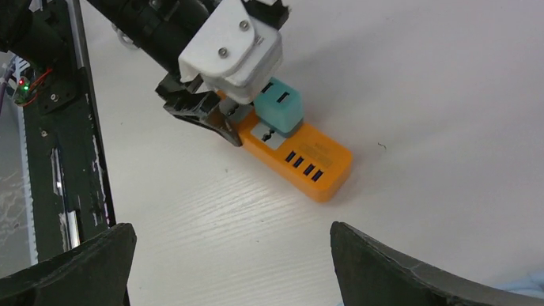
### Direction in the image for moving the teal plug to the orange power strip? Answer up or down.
Down.

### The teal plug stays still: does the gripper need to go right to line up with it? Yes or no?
Yes.

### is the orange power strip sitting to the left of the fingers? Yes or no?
No.

